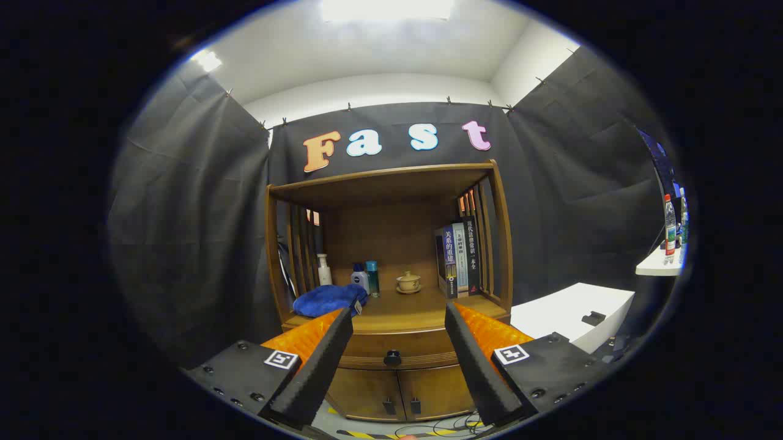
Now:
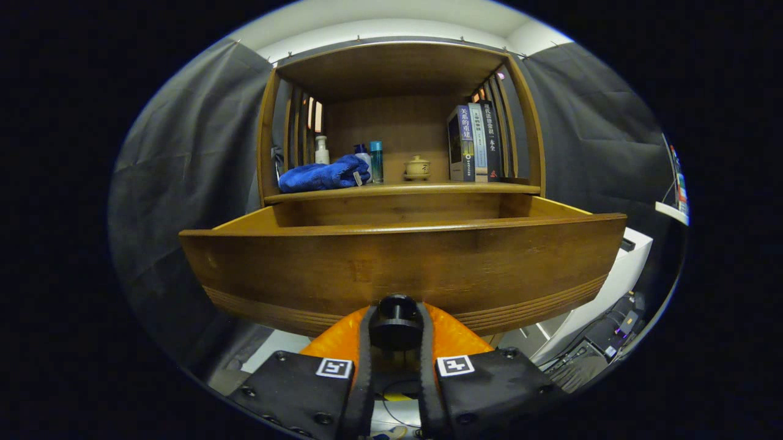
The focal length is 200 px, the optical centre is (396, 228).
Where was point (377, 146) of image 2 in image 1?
[372, 267]
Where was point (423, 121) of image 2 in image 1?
[412, 231]
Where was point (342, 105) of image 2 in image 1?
[337, 213]
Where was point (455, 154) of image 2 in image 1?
[442, 268]
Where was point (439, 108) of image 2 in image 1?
[427, 215]
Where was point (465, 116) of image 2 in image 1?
[449, 239]
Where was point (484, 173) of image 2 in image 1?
[465, 290]
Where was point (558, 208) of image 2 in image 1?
hidden
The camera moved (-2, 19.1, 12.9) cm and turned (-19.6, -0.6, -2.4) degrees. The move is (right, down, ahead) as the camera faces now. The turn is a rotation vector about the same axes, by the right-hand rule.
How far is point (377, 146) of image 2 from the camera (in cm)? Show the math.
In image 1: (372, 267)
Lens distortion: too large to triangulate
Depth by eye ≈ 56.7 cm
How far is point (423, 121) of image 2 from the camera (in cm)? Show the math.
In image 1: (412, 231)
Lens distortion: too large to triangulate
Depth by eye ≈ 61.8 cm
